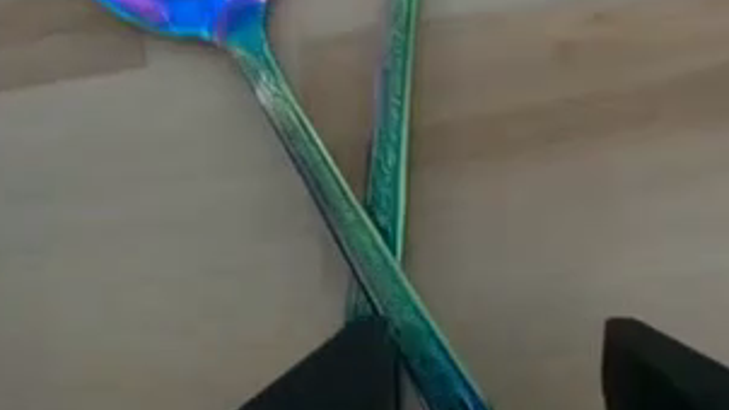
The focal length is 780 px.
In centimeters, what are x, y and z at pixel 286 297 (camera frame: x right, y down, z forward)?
(-1.3, 1.6, 13.6)

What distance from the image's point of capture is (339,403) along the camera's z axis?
0.076 m

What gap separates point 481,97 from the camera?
135mm

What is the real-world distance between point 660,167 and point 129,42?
0.097m

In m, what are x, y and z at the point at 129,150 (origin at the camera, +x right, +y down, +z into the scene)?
(-0.042, -0.010, 0.144)

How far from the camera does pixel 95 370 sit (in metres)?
0.139

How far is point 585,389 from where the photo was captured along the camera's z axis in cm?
12.6

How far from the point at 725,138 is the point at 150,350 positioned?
0.105 metres

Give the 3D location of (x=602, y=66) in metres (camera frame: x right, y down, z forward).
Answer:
(0.041, -0.024, 0.133)

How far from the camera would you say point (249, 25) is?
0.456ft

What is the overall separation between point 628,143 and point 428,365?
0.166 ft

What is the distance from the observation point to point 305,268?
0.445ft

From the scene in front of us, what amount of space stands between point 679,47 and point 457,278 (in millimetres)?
55

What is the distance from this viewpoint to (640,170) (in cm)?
12.9

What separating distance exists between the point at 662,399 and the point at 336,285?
0.065 metres

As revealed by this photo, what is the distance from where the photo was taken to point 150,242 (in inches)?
5.55

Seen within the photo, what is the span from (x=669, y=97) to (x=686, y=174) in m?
0.014

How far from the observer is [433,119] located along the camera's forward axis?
0.447 feet
